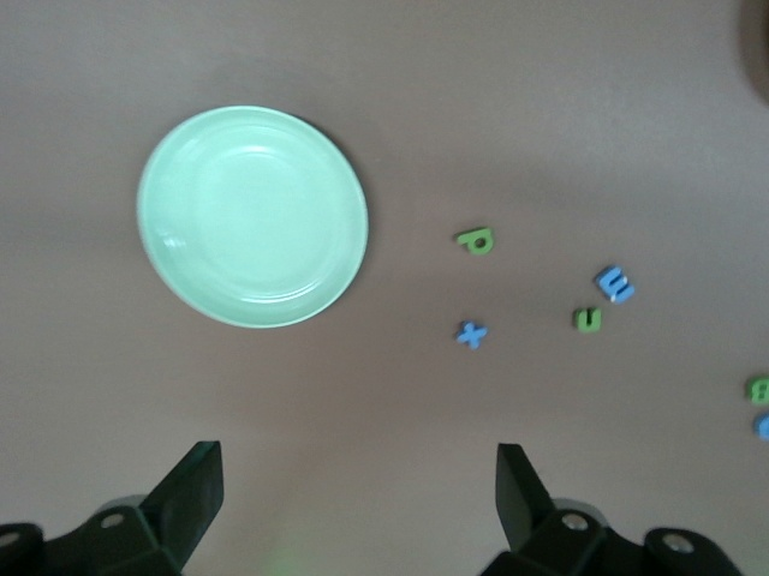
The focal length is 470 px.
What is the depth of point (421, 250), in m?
0.456
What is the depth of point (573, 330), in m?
0.495
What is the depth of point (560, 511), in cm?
11.0
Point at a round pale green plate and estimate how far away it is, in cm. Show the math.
Pixel: (252, 210)
Opposite edges: (138, 216), (367, 216)
Span in the image = 367 - 138 = 229 px
Physical span: about 20.0 cm
Distance = focal length * physical span / span in the image = 470 * 20.0 / 229 = 41.0 cm
